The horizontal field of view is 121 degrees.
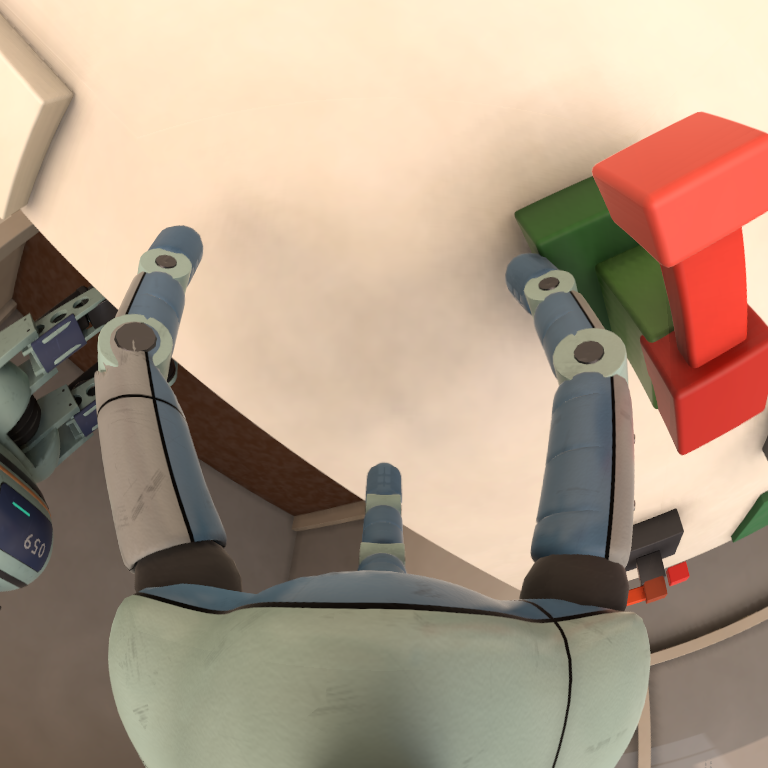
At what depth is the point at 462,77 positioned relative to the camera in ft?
0.314

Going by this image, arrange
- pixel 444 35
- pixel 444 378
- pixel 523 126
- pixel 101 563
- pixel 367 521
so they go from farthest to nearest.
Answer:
pixel 101 563 → pixel 444 378 → pixel 367 521 → pixel 523 126 → pixel 444 35

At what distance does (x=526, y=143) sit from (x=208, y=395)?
4.763 ft

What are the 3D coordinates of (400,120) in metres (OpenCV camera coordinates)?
(0.006, -0.097, 0.110)

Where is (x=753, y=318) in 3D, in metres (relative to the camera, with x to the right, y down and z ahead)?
(0.096, -0.017, 0.059)

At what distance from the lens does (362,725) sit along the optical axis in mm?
18

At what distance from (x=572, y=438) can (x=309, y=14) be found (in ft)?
0.505

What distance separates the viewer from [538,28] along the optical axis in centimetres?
7.7

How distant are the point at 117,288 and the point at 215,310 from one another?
0.219ft

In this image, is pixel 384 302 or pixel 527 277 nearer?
pixel 527 277

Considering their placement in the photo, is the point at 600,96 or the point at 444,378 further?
the point at 444,378

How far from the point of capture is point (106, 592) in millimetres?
1016

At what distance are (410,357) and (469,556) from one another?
0.346 m

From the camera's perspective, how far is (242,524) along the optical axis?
5.836ft

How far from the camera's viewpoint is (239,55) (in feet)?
0.292

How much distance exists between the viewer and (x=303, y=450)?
0.265 metres

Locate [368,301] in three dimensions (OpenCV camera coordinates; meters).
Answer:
(-0.007, -0.039, 0.170)

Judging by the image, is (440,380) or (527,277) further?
(440,380)

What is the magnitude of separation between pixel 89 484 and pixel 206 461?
65.7cm

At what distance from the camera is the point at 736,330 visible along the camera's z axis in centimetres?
5.8

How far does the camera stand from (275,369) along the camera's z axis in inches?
8.10

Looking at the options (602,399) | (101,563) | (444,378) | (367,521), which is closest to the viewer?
(602,399)
